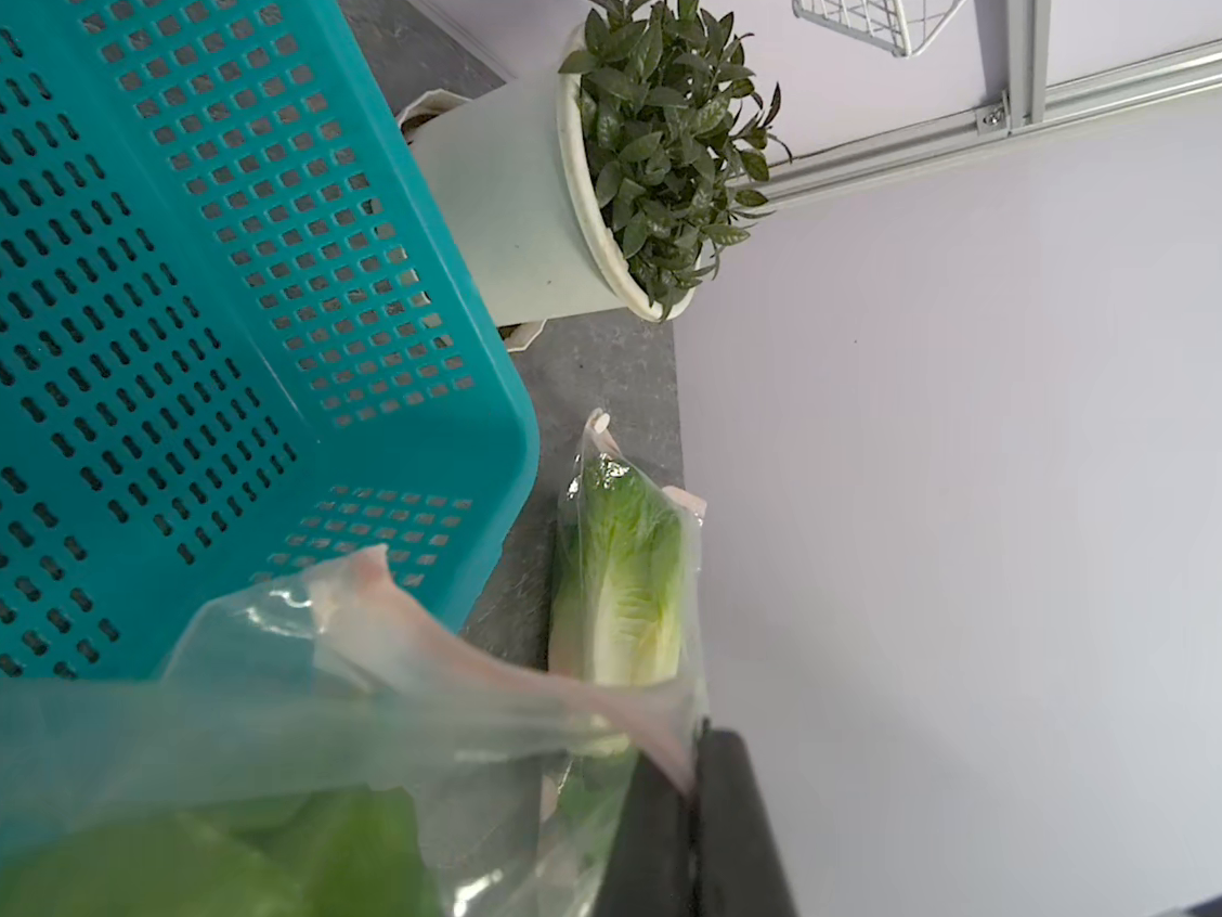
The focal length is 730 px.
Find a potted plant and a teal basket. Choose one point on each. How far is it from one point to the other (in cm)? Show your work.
Potted plant: at (593, 172), depth: about 38.8 cm
Teal basket: at (59, 339), depth: about 27.3 cm
Gap across the image: about 20.7 cm
Depth gap = 38.8 - 27.3 = 11.5 cm
Straight-line distance = sqrt(gap across the image^2 + depth gap^2) = sqrt(20.7^2 + 11.5^2) = 23.7 cm
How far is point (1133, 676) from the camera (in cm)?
64.9
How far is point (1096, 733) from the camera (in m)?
0.652
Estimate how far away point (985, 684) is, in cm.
69.0
